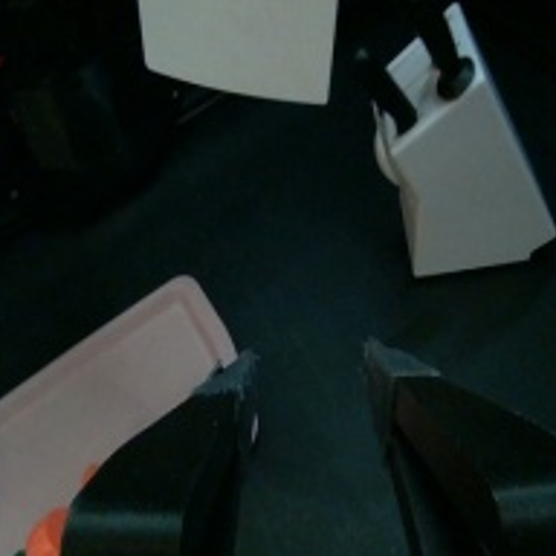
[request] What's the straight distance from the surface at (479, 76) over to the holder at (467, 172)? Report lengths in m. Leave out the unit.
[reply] 0.050
